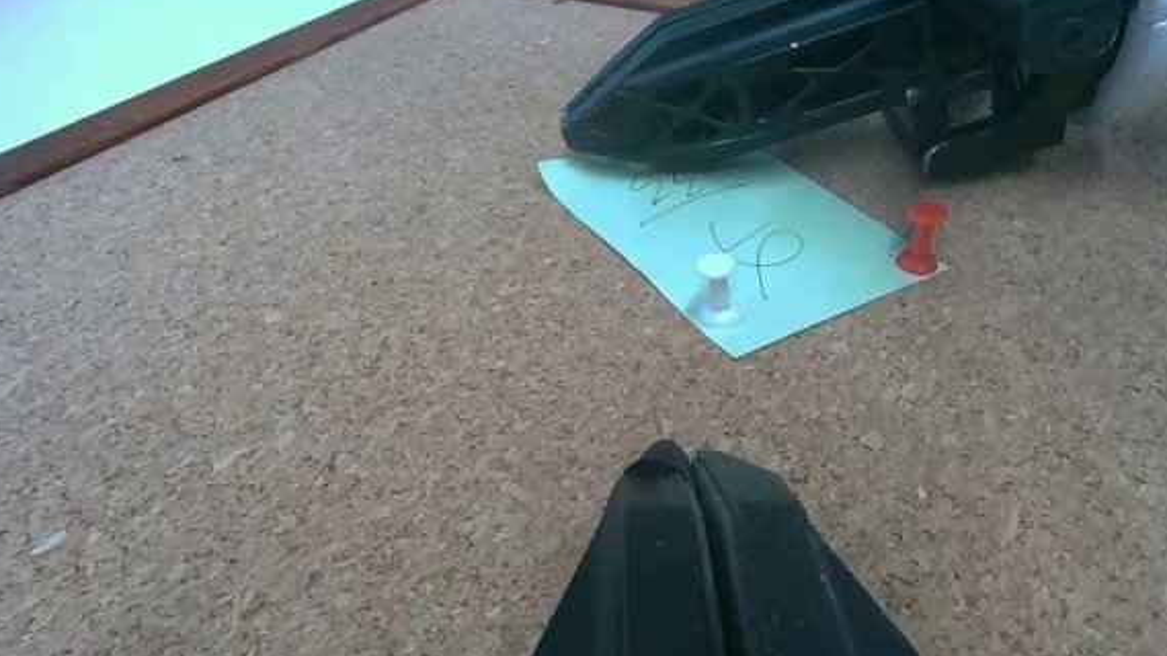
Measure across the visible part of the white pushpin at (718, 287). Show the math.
Physical size ≈ 1.3 cm
Edges: (718, 253), (718, 326)
Size in pixels = 326 - 253 = 73 px
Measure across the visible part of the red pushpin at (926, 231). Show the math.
Physical size ≈ 1.3 cm
Edges: (913, 274), (935, 203)
Size in pixels = √((935 - 913)² + (274 - 203)²) = 74 px
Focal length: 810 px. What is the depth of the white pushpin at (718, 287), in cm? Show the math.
Depth = focal length · physical size / size in pixels = 810 · 1.3 / 73 = 14.4 cm
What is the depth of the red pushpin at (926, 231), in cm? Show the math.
Depth = focal length · physical size / size in pixels = 810 · 1.3 / 74 = 14.2 cm
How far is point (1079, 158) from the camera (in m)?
0.179
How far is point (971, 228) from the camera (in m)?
0.160
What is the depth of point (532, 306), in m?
0.148
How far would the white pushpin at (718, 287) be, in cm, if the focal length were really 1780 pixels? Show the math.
Depth = focal length · physical size / size in pixels = 1780 · 1.3 / 73 = 31.7 cm
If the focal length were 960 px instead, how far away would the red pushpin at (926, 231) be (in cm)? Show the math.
Depth = focal length · physical size / size in pixels = 960 · 1.3 / 74 = 16.9 cm
